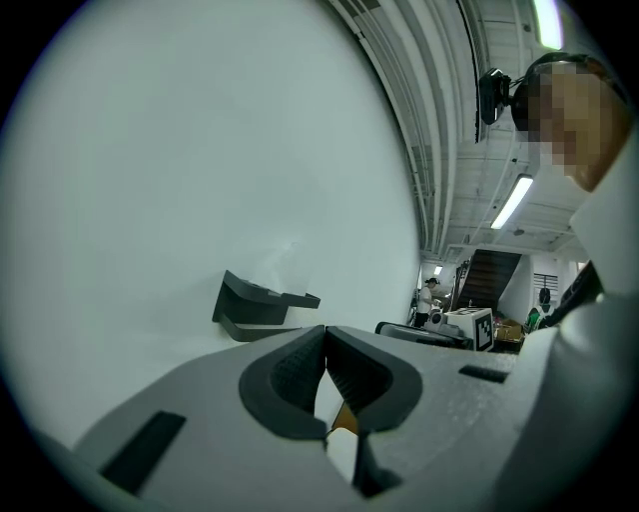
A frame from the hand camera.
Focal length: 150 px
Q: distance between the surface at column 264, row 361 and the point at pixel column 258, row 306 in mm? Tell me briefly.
Roughly 252 mm.
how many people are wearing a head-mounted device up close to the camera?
Just one person.
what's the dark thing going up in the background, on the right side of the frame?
A dark staircase
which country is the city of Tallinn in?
Estonia
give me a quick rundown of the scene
A gripper with dark fingers is in the foreground, facing a big plain white surface with a dark bracket-like part on it. On the right, a person wearing head-mounted gear is close to the camera. Behind them is an indoor workspace with exposed ceiling pipes, strip lights and assorted equipment.
